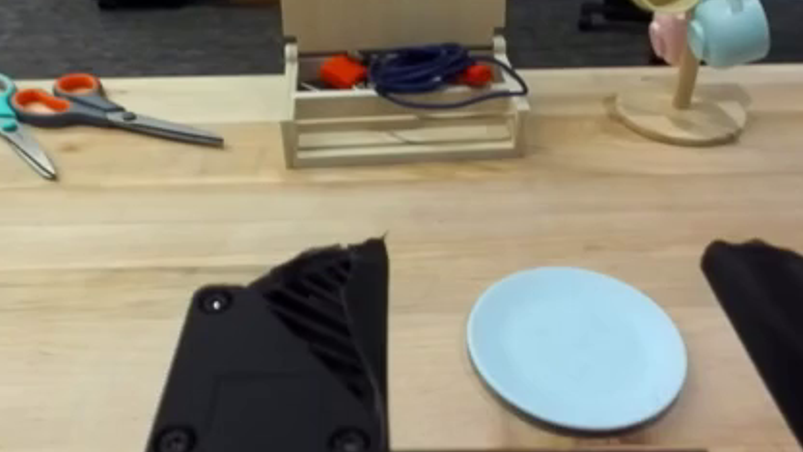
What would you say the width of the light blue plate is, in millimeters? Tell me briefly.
116 mm
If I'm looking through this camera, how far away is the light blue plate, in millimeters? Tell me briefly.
It's 378 mm away.
